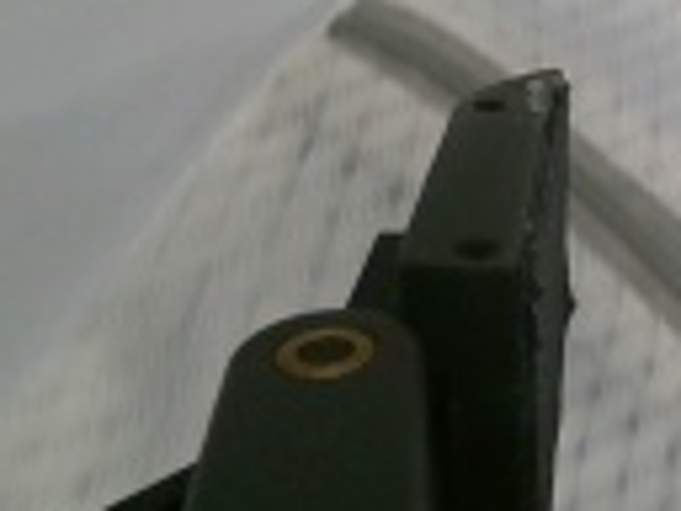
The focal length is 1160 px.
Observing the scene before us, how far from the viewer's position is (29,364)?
0.512 feet

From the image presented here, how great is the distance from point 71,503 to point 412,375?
0.087 meters

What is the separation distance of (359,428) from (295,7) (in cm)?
11.5

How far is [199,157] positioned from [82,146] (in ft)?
0.049

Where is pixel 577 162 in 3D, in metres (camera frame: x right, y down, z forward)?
(0.035, -0.014, 0.168)

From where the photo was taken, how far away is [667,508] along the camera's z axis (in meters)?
0.151

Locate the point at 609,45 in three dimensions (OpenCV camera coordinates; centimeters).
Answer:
(4.2, -3.3, 17.5)

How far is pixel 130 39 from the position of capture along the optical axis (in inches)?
6.73

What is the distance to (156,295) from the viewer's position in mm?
159

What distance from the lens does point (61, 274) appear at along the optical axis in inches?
6.30

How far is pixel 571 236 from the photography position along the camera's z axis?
16.4 cm

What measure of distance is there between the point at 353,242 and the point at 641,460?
49 mm

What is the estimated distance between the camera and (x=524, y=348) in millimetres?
78

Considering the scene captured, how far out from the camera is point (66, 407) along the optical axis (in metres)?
0.154

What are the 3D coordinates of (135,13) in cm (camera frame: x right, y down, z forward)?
(-2.8, -3.5, 17.2)

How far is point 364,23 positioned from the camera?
17.4 centimetres
